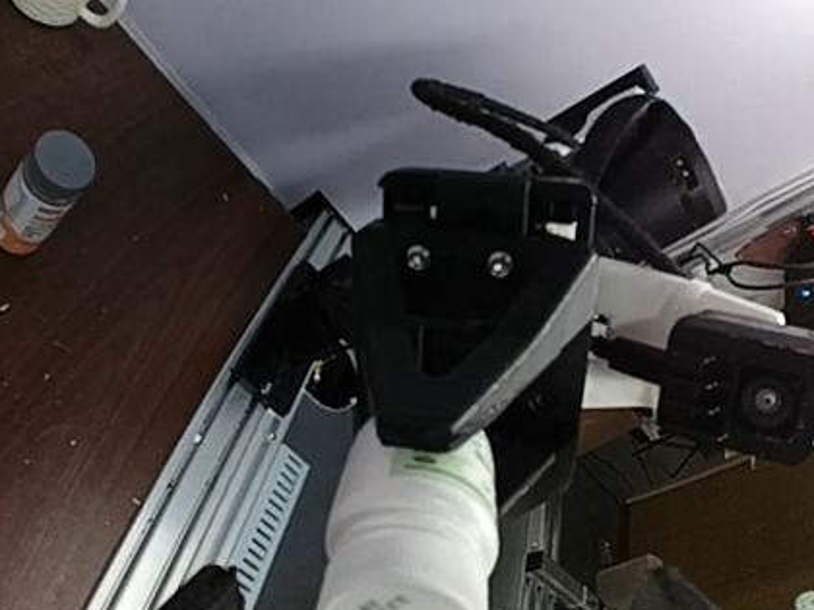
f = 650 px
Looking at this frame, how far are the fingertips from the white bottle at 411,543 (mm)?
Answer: 15mm
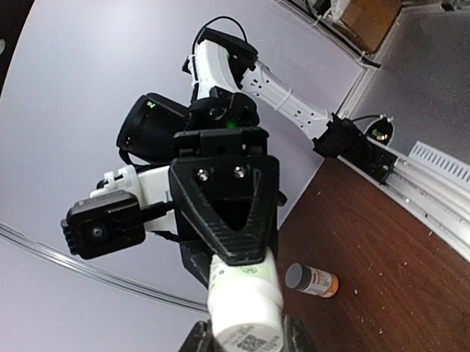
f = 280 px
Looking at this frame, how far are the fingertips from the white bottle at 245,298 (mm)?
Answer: 16mm
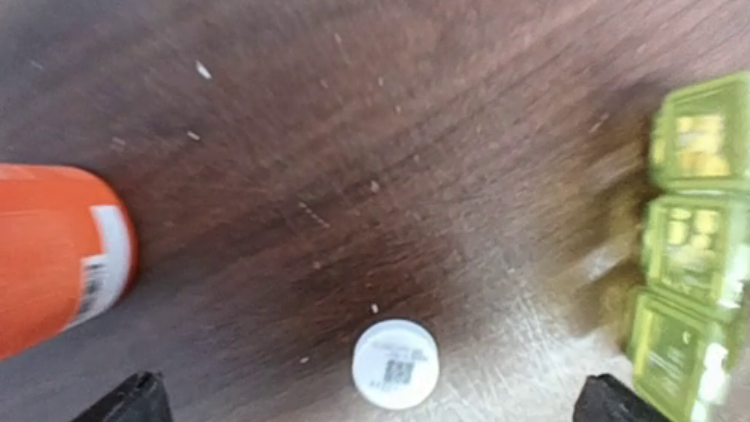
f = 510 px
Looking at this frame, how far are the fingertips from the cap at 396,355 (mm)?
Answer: 48mm
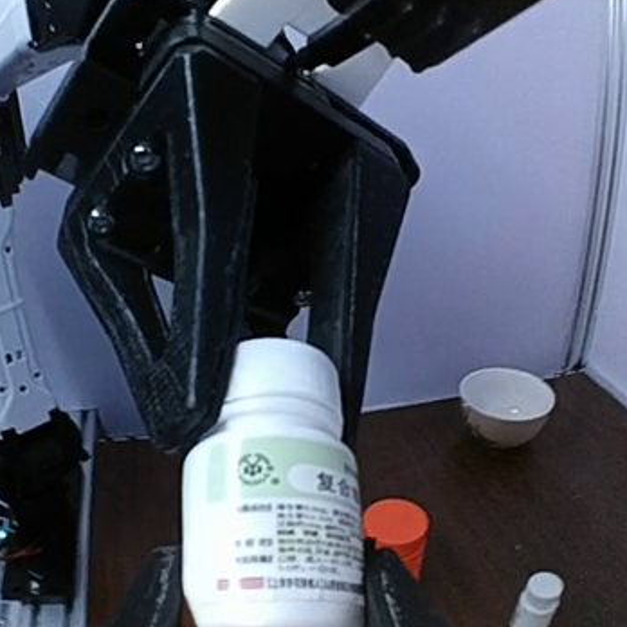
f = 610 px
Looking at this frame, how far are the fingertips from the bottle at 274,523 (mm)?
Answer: 20mm
